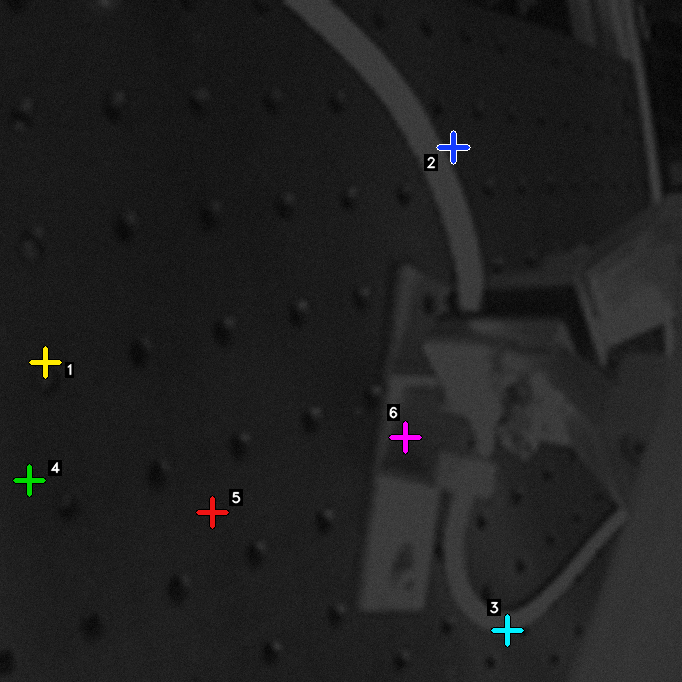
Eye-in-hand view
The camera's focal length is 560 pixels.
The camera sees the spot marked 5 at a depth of 151 mm.
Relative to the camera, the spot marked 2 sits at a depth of 213 mm.
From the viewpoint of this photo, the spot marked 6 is 190 mm away.
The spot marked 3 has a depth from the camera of 229 mm.
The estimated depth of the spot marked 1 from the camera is 125 mm.
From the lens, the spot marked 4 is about 122 mm away.
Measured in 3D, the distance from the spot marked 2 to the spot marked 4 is 172 mm.
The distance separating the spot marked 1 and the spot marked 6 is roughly 116 mm.
